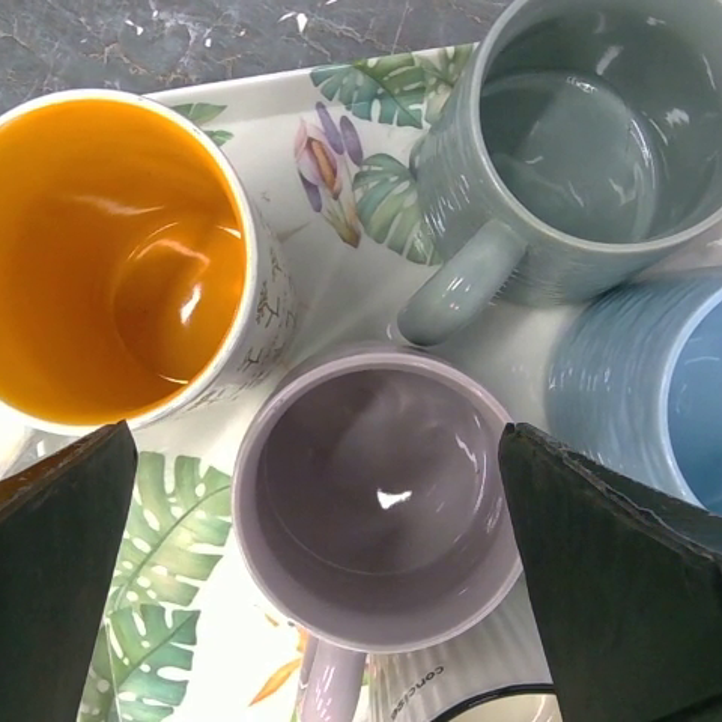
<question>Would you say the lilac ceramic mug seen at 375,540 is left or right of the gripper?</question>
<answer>Confirmed: right.</answer>
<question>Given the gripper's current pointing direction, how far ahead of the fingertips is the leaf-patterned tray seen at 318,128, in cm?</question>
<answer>17.6 cm in the pointing direction.</answer>
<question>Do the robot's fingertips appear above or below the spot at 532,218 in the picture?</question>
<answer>In the picture, the robot's fingertips are below the spot at 532,218.</answer>
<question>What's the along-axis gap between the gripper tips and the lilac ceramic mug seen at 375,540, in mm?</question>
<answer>Estimated 34 mm.</answer>
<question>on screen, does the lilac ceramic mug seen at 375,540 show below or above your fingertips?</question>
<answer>The lilac ceramic mug seen at 375,540 appears below the fingertips in the photo.</answer>
